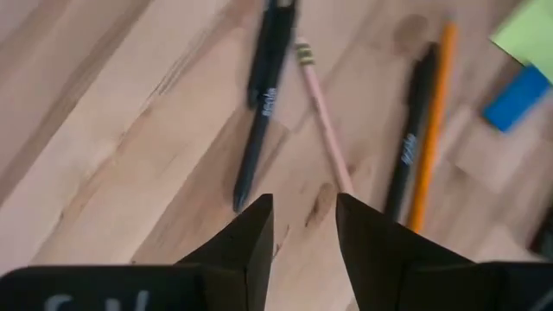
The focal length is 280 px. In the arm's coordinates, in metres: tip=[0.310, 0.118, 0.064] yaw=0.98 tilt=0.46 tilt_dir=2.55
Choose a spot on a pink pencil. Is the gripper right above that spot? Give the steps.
Pink pencil: pixel (306, 60)
Where the gripper would land: (298, 197)
Error right in the picture ≈ 0.006 m
Error up in the picture ≈ 0.090 m
Picture right, in the arm's axes = (cos(yaw), sin(yaw)) = (cos(0.98), sin(0.98)) = (0.557, 0.830)
Picture up, in the arm's axes = (-sin(yaw), cos(yaw)) = (-0.830, 0.557)
Move = error right * picture right + error up * picture up = 0.006 * (0.557, 0.830) + 0.090 * (-0.830, 0.557) = (-0.071, 0.055) m
Target = tip + move = (0.310, 0.118) + (-0.071, 0.055) = (0.239, 0.173) m
Distance to move = sqrt((-0.071)^2 + 0.055^2) = 0.090 m
Lined up (within 0.02 m)? 0.090 >= 0.02, so no
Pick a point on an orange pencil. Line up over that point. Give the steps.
Orange pencil: pixel (416, 219)
Where the gripper would land: (298, 197)
Error right in the picture ≈ 0.076 m
Error up in the picture ≈ -0.014 m
Picture right, in the arm's axes = (cos(yaw), sin(yaw)) = (cos(0.98), sin(0.98)) = (0.557, 0.830)
Picture up, in the arm's axes = (-sin(yaw), cos(yaw)) = (-0.830, 0.557)
Move = error right * picture right + error up * picture up = 0.076 * (0.557, 0.830) + (-0.014) * (-0.830, 0.557) = (0.054, 0.055) m
Target = tip + move = (0.310, 0.118) + (0.054, 0.055) = (0.364, 0.173) m
Distance to move = sqrt(0.054^2 + 0.055^2) = 0.077 m
Already lined up (within 0.02 m)? 0.077 >= 0.02, so no
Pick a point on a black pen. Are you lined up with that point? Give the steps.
Black pen: pixel (423, 74)
Where the gripper would land: (298, 197)
Error right in the picture ≈ 0.081 m
Error up in the picture ≈ 0.080 m
Picture right, in the arm's axes = (cos(yaw), sin(yaw)) = (cos(0.98), sin(0.98)) = (0.557, 0.830)
Picture up, in the arm's axes = (-sin(yaw), cos(yaw)) = (-0.830, 0.557)
Move = error right * picture right + error up * picture up = 0.081 * (0.557, 0.830) + 0.080 * (-0.830, 0.557) = (-0.021, 0.112) m
Target = tip + move = (0.310, 0.118) + (-0.021, 0.112) = (0.289, 0.230) m
Distance to move = sqrt((-0.021)^2 + 0.112^2) = 0.114 m
Lined up (within 0.02 m)? 0.114 >= 0.02, so no
